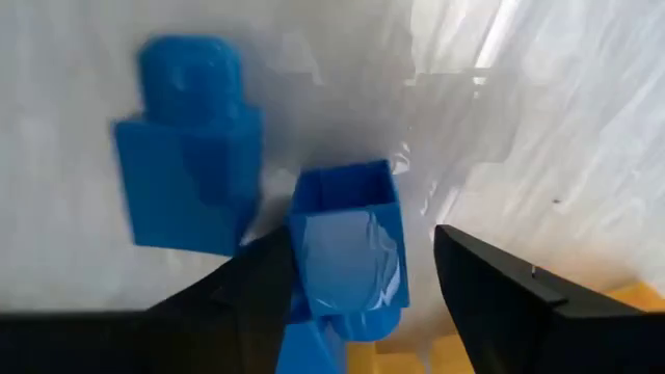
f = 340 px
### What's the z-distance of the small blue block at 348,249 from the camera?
The small blue block at 348,249 sits about 9.4 cm away.

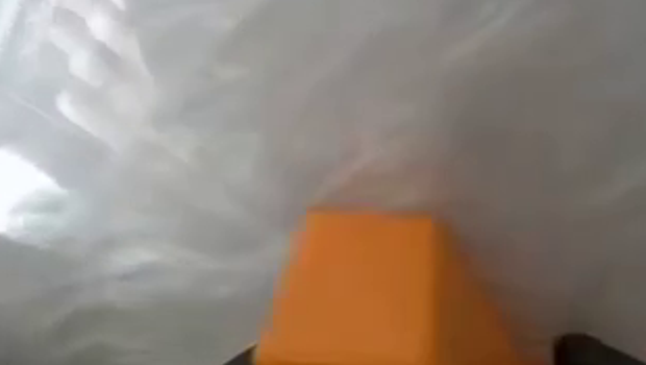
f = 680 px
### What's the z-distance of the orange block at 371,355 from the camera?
The orange block at 371,355 sits about 7.6 cm away.

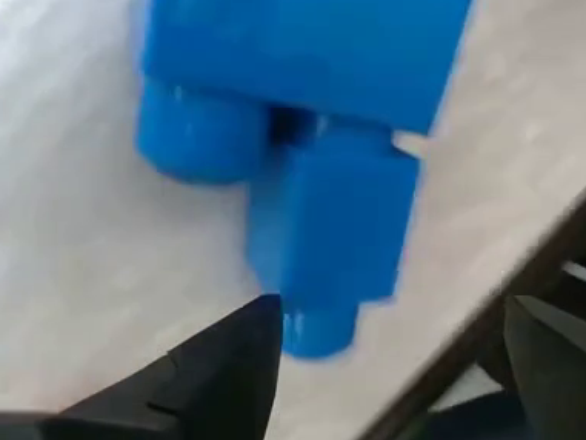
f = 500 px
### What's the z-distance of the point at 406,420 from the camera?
The point at 406,420 sits about 19.3 cm away.

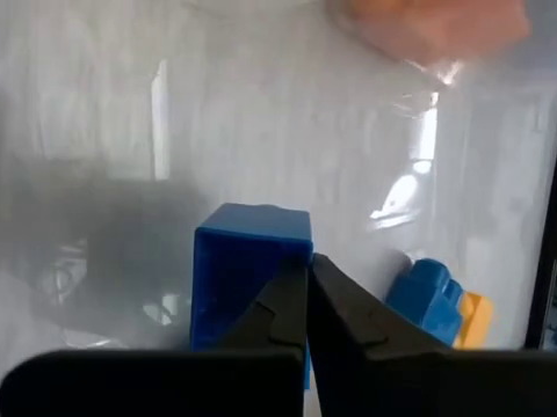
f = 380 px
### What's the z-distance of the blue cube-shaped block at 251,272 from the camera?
The blue cube-shaped block at 251,272 sits about 9.7 cm away.

